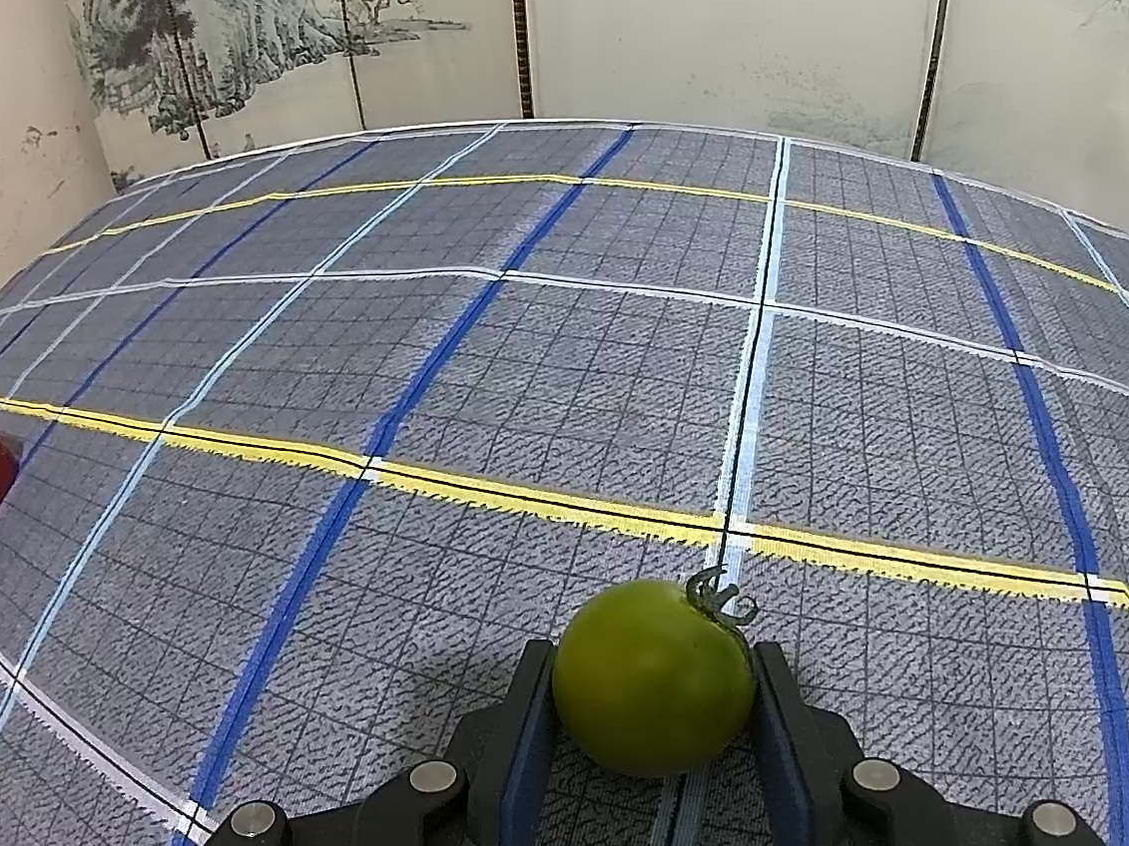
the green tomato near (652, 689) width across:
35 mm.
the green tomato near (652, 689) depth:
96 mm.
